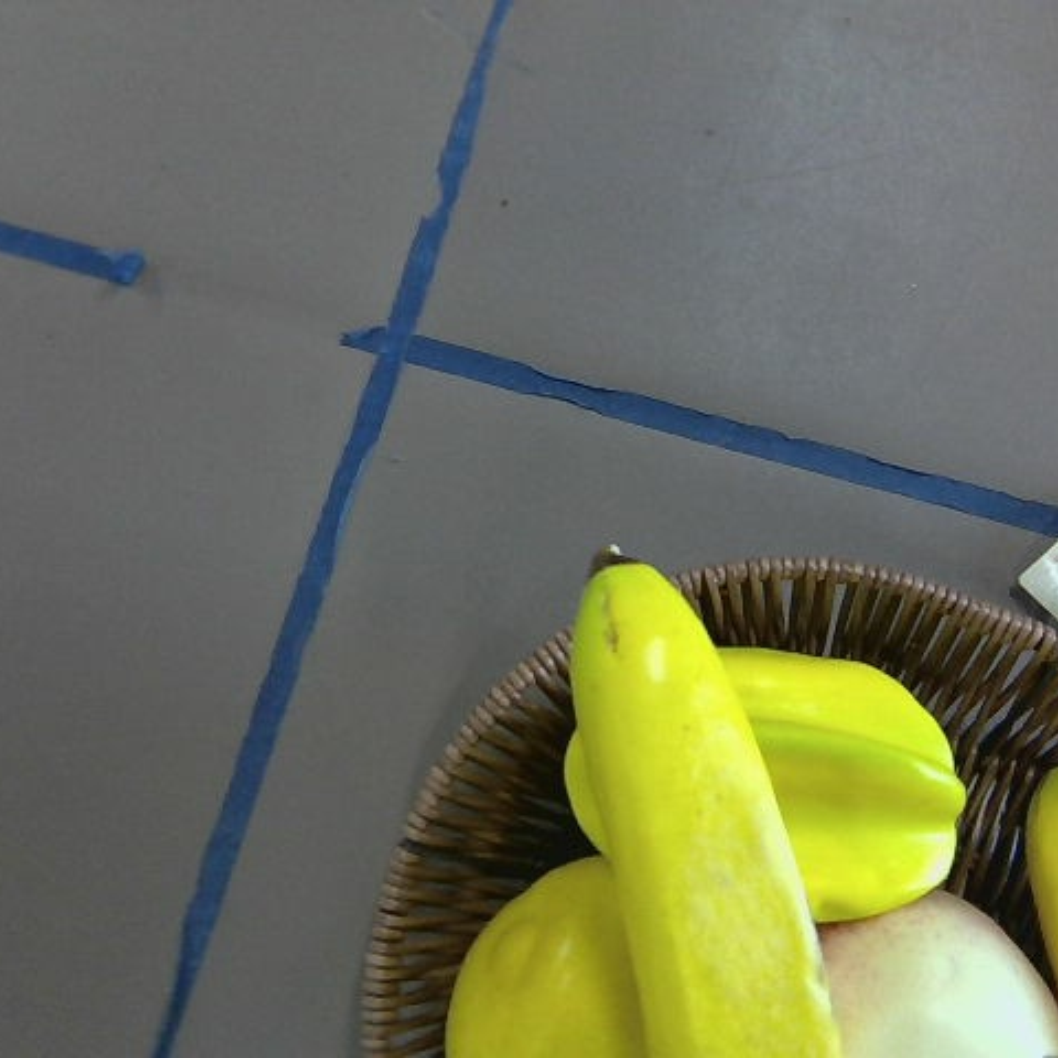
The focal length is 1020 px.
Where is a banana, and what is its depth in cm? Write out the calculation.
Pixel: (719, 931)
Opposite edges: (608, 836), (774, 800)
Size in pixels = √((774 − 608)² + (836 − 800)²) = 170 px
Real size ≈ 3.6 cm
Distance = focal length × real size / size in pixels = 1020 × 3.6 / 170 = 21.6 cm
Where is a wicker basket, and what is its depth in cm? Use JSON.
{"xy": [1028, 699], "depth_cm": 29.5}
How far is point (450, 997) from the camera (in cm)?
27.9
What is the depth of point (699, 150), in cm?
35.1
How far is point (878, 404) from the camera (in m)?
0.337
